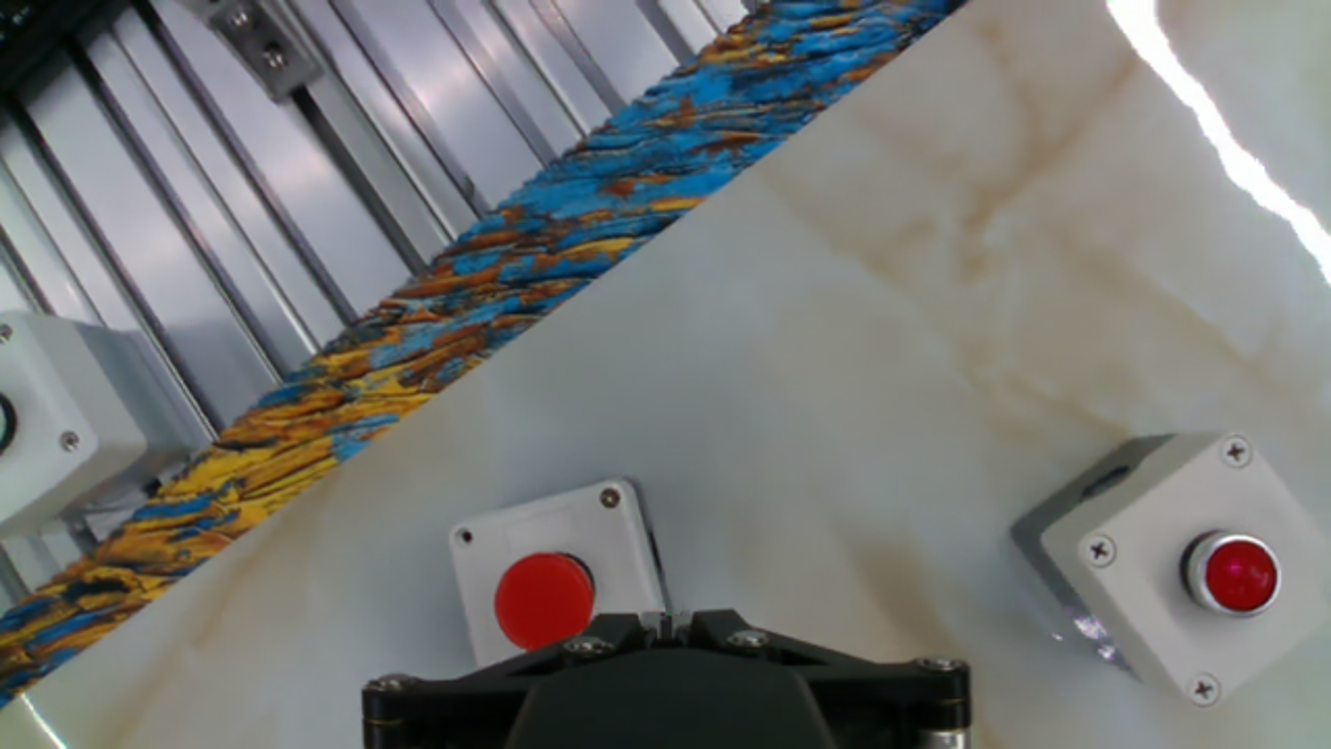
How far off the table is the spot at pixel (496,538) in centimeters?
Around 6.9 cm.
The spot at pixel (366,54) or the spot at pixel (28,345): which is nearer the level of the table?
The spot at pixel (366,54).
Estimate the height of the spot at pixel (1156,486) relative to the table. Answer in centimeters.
Around 8.2 cm.
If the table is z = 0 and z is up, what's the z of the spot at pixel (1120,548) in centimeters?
Around 8.2 cm.
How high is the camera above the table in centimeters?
Around 43.1 cm.
